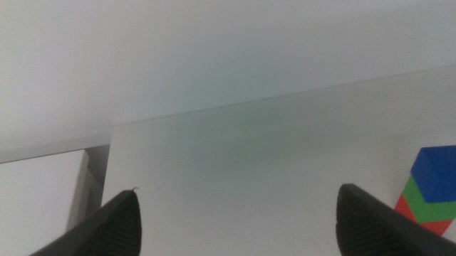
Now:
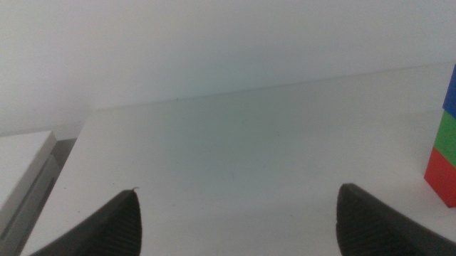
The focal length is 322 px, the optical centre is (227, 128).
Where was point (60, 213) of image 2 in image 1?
hidden
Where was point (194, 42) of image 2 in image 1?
[207, 67]
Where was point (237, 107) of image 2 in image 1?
[247, 123]
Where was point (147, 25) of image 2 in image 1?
[164, 57]
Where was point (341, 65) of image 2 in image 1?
[341, 76]
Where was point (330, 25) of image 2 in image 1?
[331, 46]
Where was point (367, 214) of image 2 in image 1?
on the gripper
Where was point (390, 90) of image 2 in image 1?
[383, 104]
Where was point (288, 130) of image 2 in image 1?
[291, 152]
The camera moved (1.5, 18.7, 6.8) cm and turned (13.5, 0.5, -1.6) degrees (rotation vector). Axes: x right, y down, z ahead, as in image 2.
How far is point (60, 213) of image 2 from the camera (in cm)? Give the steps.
Match in image 1: hidden, so can't triangulate
Depth ≈ 40.7 cm
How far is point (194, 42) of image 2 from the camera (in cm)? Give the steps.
Match in image 1: (207, 67)
Lens distortion: small
Without the rotation = (207, 67) rotated by (-13.5, -0.5, 1.6) degrees = (205, 143)
Disparity in y = 143 - 42 = 101 px
Pixels from centre = 143 - 128 = 15 px
Depth = (focal length * move down - pixels from centre * move ahead) / disparity = (322 * 18.7 - 15 * 6.8) / 101 = (6021.4 - 102) / 101 = 5919.4 / 101 = 58.6 cm
